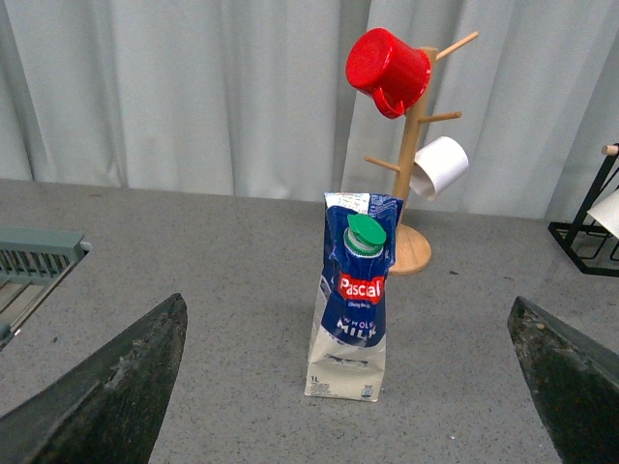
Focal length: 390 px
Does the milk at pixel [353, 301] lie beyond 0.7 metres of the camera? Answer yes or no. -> No.
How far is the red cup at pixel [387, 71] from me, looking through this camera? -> Roughly 40.0 centimetres.
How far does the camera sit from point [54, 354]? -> Roughly 41.0 centimetres.
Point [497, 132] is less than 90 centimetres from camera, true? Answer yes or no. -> Yes.
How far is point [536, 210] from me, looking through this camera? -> Roughly 71.5 centimetres.
